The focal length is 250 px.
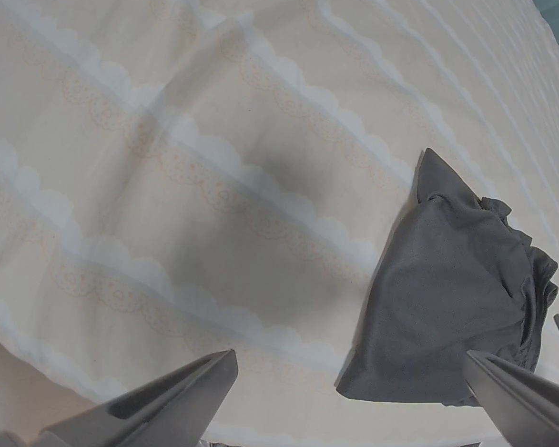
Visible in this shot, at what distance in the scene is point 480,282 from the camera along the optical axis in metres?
0.172

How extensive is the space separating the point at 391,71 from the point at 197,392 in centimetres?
24.7

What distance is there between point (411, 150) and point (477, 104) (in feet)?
0.505

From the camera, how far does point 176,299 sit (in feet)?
0.433

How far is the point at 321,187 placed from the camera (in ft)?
0.520

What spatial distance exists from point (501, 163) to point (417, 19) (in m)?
0.204

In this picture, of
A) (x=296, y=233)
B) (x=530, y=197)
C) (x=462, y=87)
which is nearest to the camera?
(x=296, y=233)

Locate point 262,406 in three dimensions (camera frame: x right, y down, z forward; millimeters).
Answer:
(-17, 117, 140)

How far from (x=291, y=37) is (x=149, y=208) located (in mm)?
146

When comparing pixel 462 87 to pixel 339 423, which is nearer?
pixel 339 423

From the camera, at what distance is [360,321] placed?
6.28 inches

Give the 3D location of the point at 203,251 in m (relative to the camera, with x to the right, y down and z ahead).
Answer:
(-0.042, 0.015, 0.137)

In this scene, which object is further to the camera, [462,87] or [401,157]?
[462,87]

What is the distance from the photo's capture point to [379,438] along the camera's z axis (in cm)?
16.3

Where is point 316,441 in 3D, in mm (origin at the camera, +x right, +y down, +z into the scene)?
(18, 167, 149)

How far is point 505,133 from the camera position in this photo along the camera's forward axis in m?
0.234

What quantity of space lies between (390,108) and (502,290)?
21.9cm

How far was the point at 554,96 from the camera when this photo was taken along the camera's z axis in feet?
1.111

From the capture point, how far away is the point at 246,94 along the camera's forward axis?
147 mm

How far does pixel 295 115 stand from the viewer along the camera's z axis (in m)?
0.156

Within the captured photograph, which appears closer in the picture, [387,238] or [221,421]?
[221,421]

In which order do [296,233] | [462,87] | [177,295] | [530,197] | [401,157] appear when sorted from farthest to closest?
[530,197] → [462,87] → [401,157] → [296,233] → [177,295]

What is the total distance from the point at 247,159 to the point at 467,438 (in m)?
0.433
